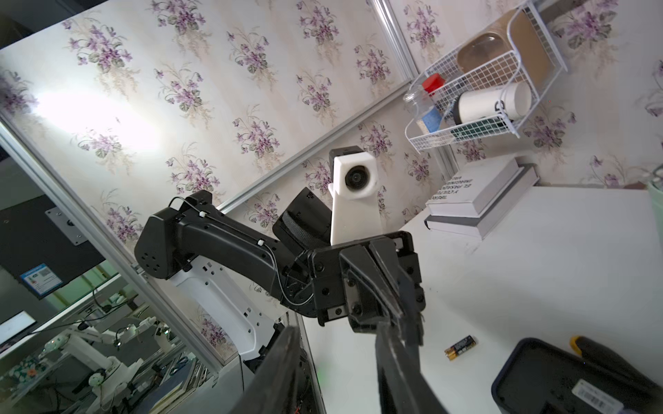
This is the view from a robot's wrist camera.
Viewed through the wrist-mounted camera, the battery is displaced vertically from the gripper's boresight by 26.6 centimeters down.
